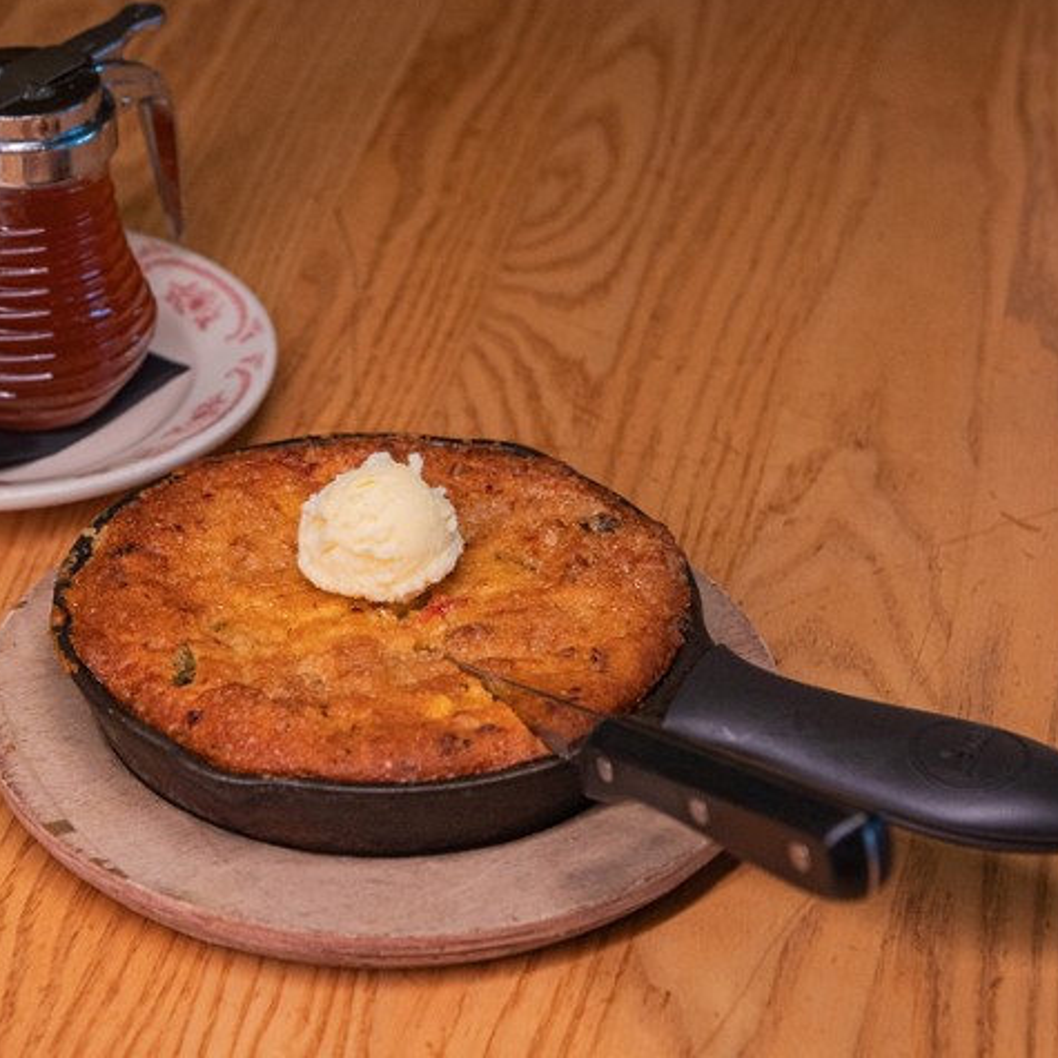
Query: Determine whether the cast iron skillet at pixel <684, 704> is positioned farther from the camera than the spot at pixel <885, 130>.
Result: no
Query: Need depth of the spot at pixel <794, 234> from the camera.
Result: about 115.0cm
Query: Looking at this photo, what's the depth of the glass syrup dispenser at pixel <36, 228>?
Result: about 99.1cm
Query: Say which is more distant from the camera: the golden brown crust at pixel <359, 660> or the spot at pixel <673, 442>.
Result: the spot at pixel <673, 442>
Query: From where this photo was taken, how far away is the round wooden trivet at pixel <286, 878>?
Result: about 81.3cm
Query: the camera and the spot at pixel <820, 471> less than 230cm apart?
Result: yes
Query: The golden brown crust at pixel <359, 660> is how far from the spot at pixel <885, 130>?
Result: about 45.4cm
